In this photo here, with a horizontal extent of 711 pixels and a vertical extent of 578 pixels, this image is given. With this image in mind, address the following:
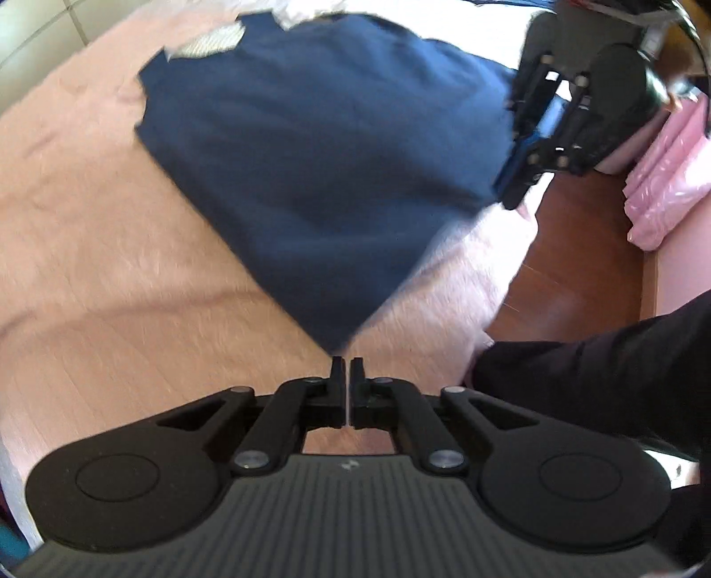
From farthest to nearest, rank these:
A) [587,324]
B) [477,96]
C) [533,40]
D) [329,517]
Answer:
1. [587,324]
2. [477,96]
3. [533,40]
4. [329,517]

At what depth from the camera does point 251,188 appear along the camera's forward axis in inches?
10.23

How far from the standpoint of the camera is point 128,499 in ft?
0.135

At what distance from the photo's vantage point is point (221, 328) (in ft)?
0.692

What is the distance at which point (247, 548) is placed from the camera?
3.8cm

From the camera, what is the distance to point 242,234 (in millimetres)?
240

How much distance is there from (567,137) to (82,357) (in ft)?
1.251

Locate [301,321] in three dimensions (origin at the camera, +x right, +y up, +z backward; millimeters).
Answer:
(-35, -21, -212)

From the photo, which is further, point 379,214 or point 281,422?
point 379,214

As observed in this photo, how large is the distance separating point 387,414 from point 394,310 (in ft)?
0.410

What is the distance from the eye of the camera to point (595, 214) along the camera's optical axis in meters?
0.928

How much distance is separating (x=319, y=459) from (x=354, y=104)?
1.071 ft

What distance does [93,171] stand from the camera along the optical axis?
30.8 centimetres

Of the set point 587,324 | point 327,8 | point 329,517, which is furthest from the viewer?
point 587,324

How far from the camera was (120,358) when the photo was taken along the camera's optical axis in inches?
8.00

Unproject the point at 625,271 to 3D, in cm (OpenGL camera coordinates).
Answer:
(94.2, 6.0, -86.3)

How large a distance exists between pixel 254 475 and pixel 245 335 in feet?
0.529

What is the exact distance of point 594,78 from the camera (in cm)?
10.8

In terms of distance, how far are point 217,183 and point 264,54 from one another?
268mm

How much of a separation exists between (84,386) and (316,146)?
0.952 feet

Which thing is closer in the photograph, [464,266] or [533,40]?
[533,40]

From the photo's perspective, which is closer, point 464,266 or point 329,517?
point 329,517

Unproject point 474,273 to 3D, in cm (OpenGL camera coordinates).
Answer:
(8.7, 1.1, -23.0)
